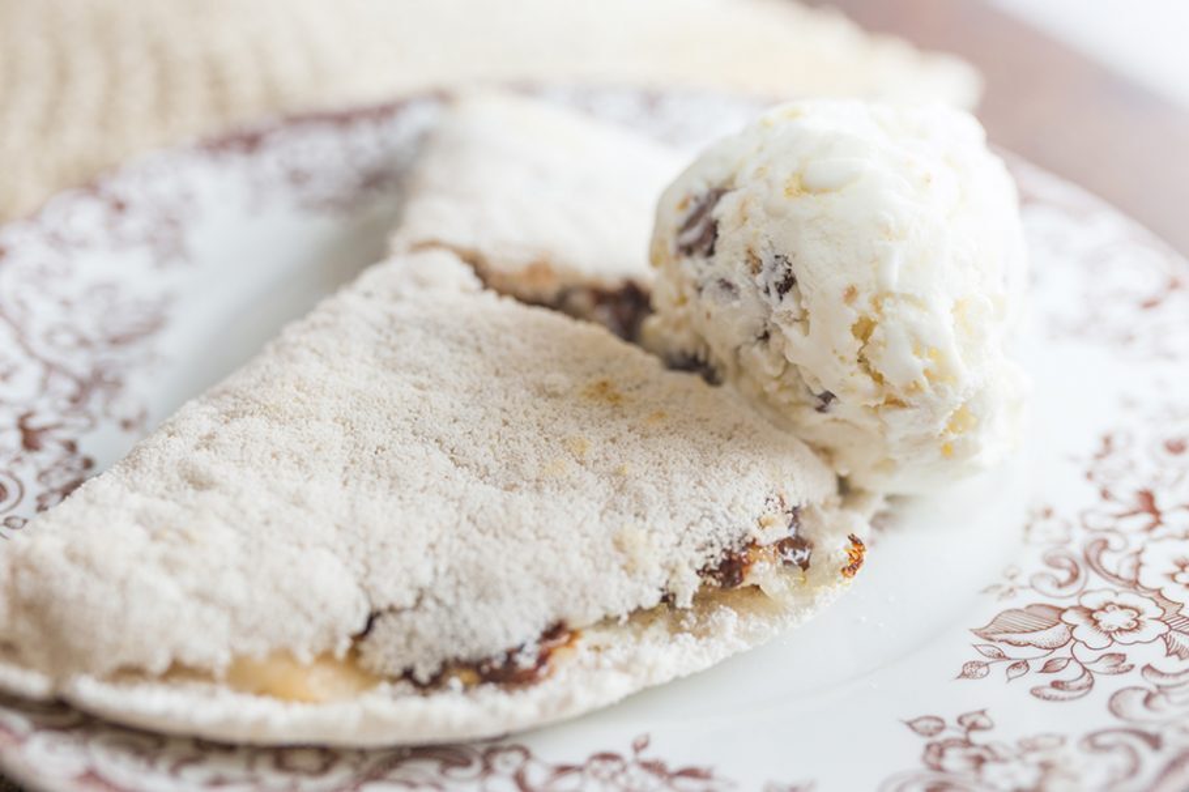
Depth of the folded tapioca crepe at [542, 203] minus depth of the scoop of ice cream at [852, 285]? [centimetres] About 6.5 centimeters.
Depth of the surface at [107, 349] minus depth of the surface at [491, 601]? [centimetres] About 6.4 centimeters.
Depth of the surface at [294, 286] minus depth of the surface at [515, 582]? [centimetres] About 8.8 centimeters.
Kindly provide the distance between the scoop of ice cream at [852, 285] and the folded tapioca crepe at [542, 203]. [centimetres] About 7.9 centimeters.
What is the Euclidean distance between the surface at [294, 286] and the surface at [107, 349]? [centimetres] About 3.7 centimeters.
